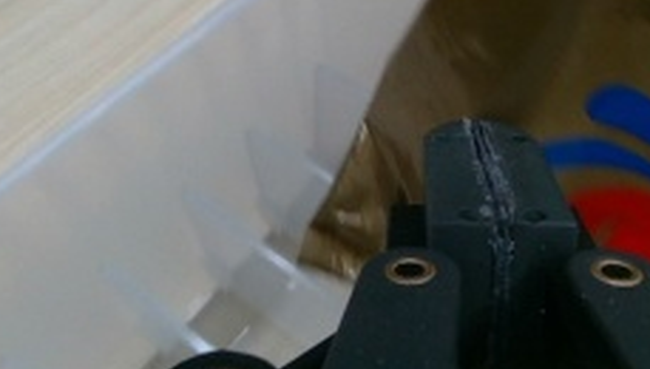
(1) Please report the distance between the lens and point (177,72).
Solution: Around 147 mm.
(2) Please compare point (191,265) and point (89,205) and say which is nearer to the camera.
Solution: Point (89,205).
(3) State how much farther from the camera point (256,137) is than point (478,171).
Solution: Around 93 mm.
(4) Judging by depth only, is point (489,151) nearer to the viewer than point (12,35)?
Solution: Yep.
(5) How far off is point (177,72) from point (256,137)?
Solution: Around 40 mm.
